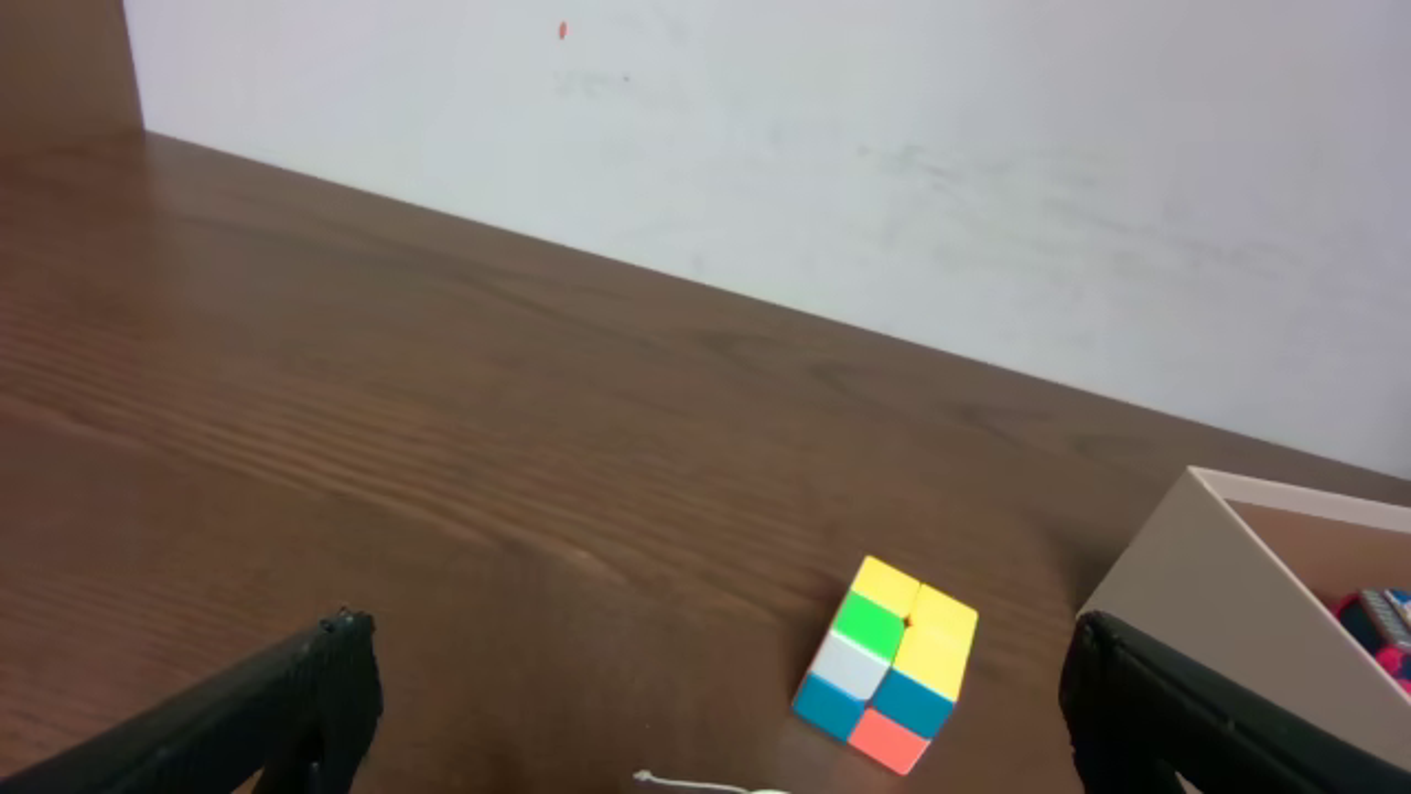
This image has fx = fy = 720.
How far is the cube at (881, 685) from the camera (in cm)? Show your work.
Actual size ≈ 6.7 cm
Edge pixels: (851, 744), (932, 589)
Size in pixels = sqrt((932 - 851)^2 + (744 - 589)^2) = 175 px
Distance = focal length * actual size / size in pixels = 720 * 6.7 / 175 = 27.6 cm
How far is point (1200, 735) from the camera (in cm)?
6.9
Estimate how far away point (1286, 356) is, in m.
0.585
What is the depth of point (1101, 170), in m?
0.532
